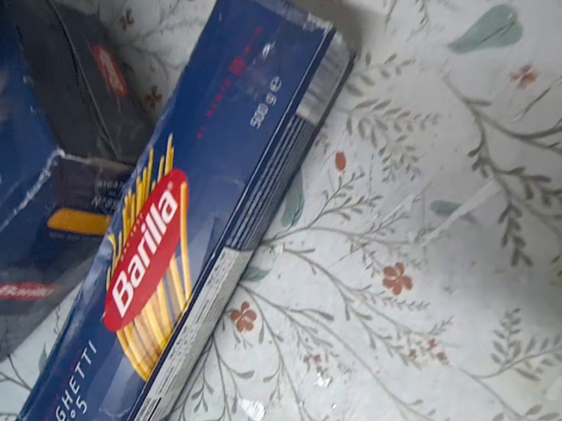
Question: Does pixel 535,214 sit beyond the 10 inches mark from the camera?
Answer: No

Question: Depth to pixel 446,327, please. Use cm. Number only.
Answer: 18.3

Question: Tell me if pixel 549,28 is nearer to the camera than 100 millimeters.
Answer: No

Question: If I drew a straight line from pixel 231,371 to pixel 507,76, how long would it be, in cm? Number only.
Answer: 19.5

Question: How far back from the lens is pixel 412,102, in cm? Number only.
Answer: 20.3

